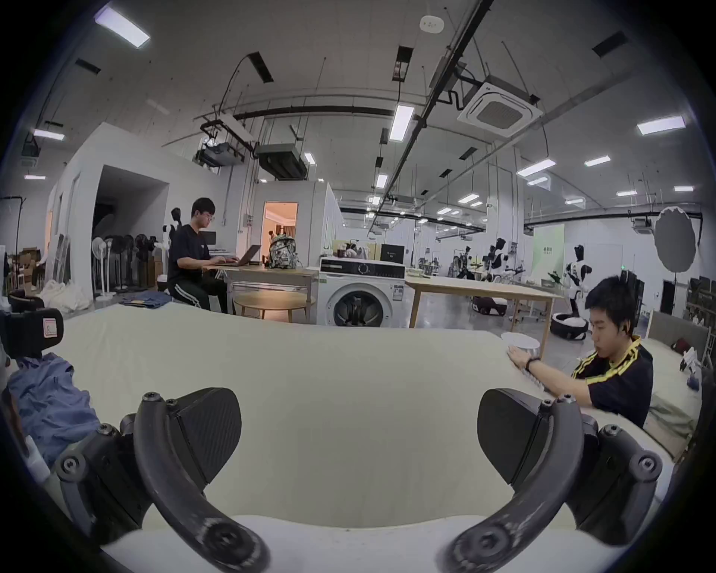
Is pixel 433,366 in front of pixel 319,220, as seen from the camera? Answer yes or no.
Yes.

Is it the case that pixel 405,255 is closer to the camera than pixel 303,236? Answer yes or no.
No.

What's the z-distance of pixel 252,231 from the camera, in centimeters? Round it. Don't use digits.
Six hundred six centimetres.

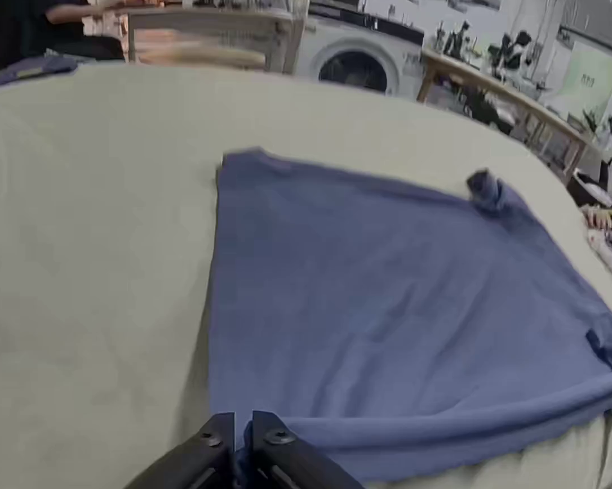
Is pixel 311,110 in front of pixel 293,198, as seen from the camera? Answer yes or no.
No.

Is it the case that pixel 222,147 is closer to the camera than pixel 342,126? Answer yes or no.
Yes.

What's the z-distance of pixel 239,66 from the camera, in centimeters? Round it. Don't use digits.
One hundred forty-nine centimetres.

